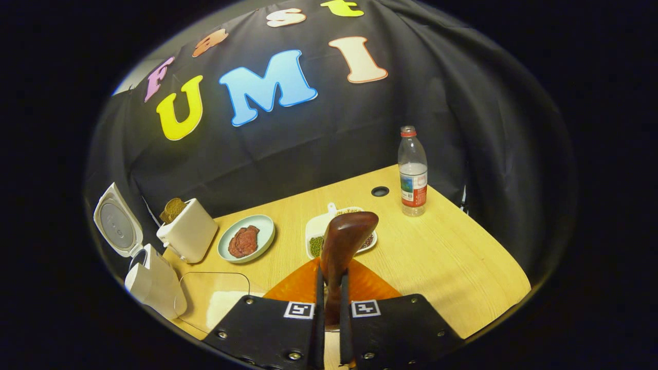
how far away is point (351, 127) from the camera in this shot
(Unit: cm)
About 58.0 cm.
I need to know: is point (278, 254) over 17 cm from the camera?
Yes.
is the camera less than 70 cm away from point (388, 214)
Yes.
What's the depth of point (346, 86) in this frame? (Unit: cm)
About 50.4 cm.
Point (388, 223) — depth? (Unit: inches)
About 14.4 in.
